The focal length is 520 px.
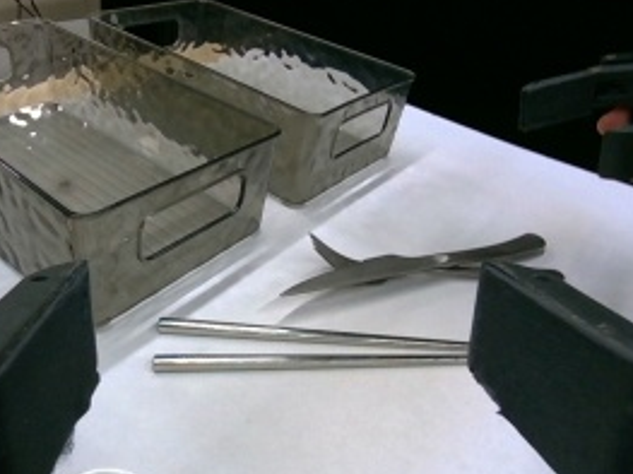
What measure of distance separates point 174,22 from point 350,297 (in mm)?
374

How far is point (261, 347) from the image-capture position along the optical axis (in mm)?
284

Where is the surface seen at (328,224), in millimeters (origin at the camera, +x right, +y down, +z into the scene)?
(7, -9, 395)

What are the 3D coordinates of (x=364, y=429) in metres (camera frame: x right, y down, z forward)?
(0.023, 0.094, 0.256)

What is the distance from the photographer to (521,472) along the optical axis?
0.844ft

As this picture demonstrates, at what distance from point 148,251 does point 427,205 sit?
236mm

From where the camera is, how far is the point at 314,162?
383mm

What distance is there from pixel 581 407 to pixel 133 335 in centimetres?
23.7

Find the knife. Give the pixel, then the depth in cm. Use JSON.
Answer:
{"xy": [419, 261], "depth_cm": 36.0}

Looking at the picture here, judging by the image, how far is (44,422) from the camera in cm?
7.0

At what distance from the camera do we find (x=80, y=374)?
0.274 feet

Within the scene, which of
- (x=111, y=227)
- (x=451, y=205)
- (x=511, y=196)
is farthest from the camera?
(x=511, y=196)

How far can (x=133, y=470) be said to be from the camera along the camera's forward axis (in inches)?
8.32

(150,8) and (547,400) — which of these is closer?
(547,400)

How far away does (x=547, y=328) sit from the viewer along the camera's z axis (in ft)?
0.265

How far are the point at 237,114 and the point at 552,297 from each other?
290 millimetres

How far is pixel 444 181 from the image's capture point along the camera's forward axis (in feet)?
1.598

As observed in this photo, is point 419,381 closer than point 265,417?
No

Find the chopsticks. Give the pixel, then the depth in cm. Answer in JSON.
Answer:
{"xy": [297, 338], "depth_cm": 29.4}
